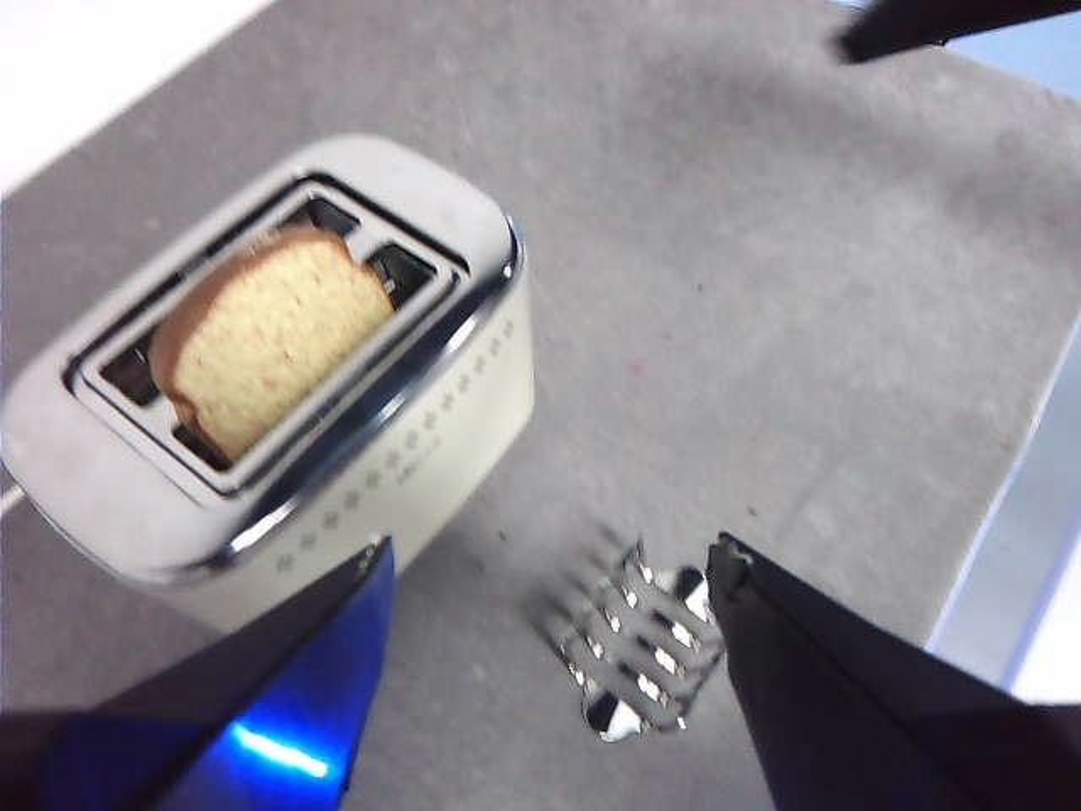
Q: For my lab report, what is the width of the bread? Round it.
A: Approximately 7cm.
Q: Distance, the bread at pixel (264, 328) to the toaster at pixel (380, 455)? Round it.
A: Approximately 8cm.
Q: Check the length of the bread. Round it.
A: Approximately 10cm.
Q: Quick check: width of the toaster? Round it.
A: Approximately 25cm.
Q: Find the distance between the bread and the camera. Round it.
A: Approximately 33cm.
